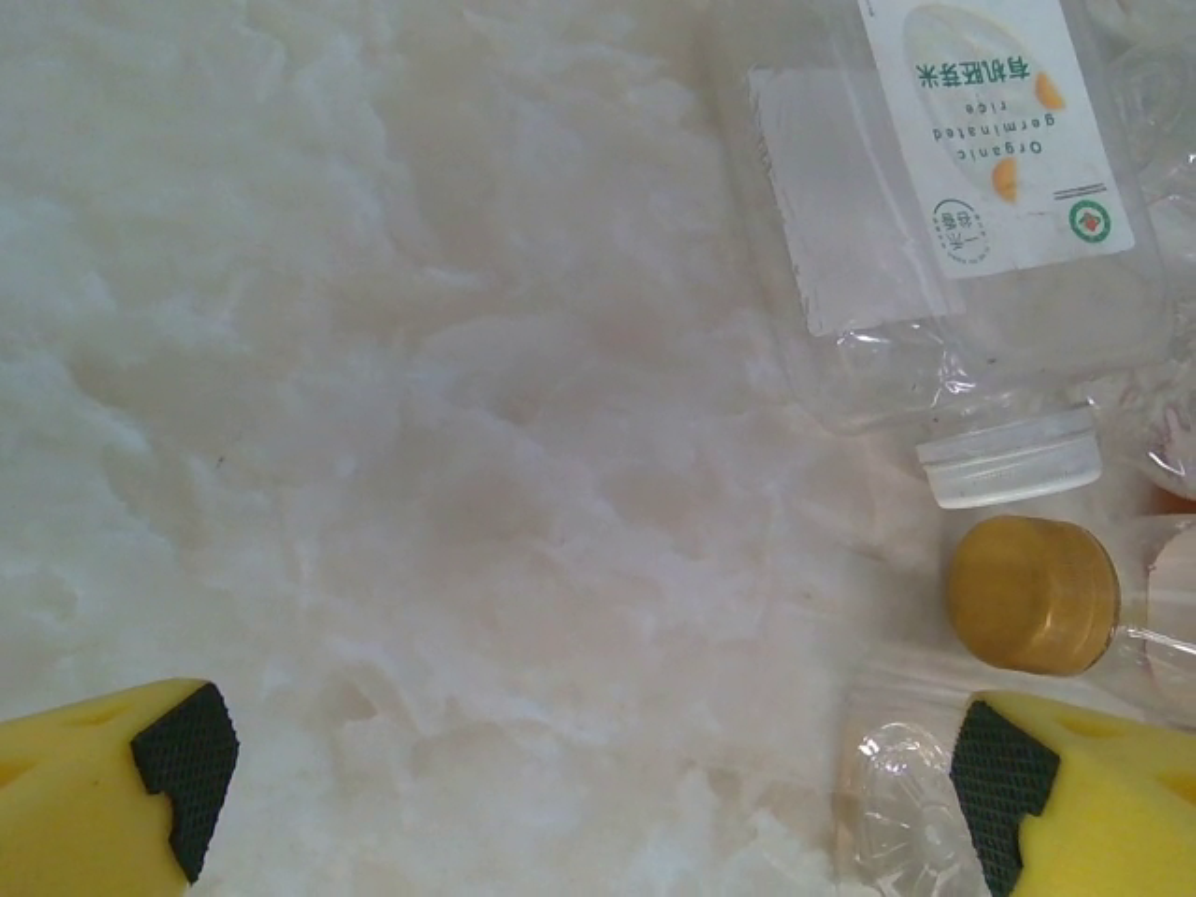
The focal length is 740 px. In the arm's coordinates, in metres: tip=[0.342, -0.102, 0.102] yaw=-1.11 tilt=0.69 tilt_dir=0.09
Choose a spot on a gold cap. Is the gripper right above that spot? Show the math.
Gold cap: at (1028, 597)
Where the gripper would land: (483, 658)
Offset right in the image: about 0.125 m
Offset up in the image: about 0.016 m
Image right, in the arm's axes = (cos(yaw), sin(yaw)) = (cos(-1.11), sin(-1.11)) = (0.445, -0.896)
Image up, in the arm's axes = (-sin(yaw), cos(yaw)) = (0.896, 0.445)
Move = offset right * image right + offset up * image up = 0.125 * (0.445, -0.896) + 0.016 * (0.896, 0.445) = (0.070, -0.105) m
Goal = tip + move = (0.342, -0.102) + (0.070, -0.105) = (0.412, -0.207) m
Length of the move = sqrt(0.070^2 + (-0.105)^2) = 0.126 m
Lined up (within 0.02 m)? 0.126 >= 0.02, so no
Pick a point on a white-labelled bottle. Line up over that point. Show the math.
White-labelled bottle: at (953, 169)
Where the gripper would land: (483, 658)
Offset right in the image: about 0.099 m
Offset up in the image: about 0.116 m
Image right, in the arm's axes = (cos(yaw), sin(yaw)) = (cos(-1.11), sin(-1.11)) = (0.445, -0.896)
Image up, in the arm's axes = (-sin(yaw), cos(yaw)) = (0.896, 0.445)
Move = offset right * image right + offset up * image up = 0.099 * (0.445, -0.896) + 0.116 * (0.896, 0.445) = (0.148, -0.037) m
Goal = tip + move = (0.342, -0.102) + (0.148, -0.037) = (0.490, -0.139) m
Length of the move = sqrt(0.148^2 + (-0.037)^2) = 0.153 m
Lined up already (within 0.02 m)? 0.153 >= 0.02, so no
